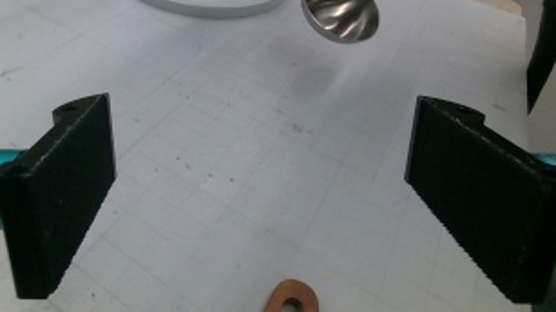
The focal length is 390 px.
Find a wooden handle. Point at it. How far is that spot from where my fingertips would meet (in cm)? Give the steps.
Where the fingertips would meet: at (256, 124), depth: about 11.4 cm
Wooden handle: at (294, 292), depth: about 20.4 cm
Ahead = object depth - fingertip depth = 20.4 - 11.4 = 9.0 cm
Right of the fingertips: about 2.8 cm
Down from the fingertips: about 9.4 cm
Total distance = sqrt(ahead^2 + right^2 + down^2) = sqrt(9.0^2 + 2.8^2 + 9.4^2) = 13.3 cm
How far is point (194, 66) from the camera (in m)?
0.346
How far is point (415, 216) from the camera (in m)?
0.253
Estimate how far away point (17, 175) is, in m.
0.064
